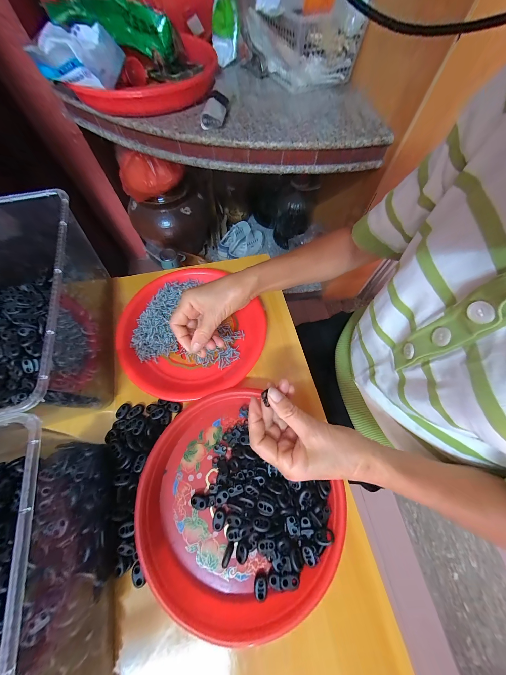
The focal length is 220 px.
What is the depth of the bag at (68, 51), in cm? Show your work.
Edge pixels: (24, 47), (124, 63)
Real size ≈ 18.7 cm
Size in pixels = √((124 - 24)² + (63 - 47)²) = 101 px
Distance = focal length · real size / size in pixels = 220 · 18.7 / 101 = 40.7 cm
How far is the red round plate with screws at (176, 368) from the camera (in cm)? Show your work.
Edge pixels: (115, 334), (266, 334)
Real size ≈ 25.1 cm
Size in pixels = 266 - 115 = 151 px
Distance = focal length · real size / size in pixels = 220 · 25.1 / 151 = 36.6 cm
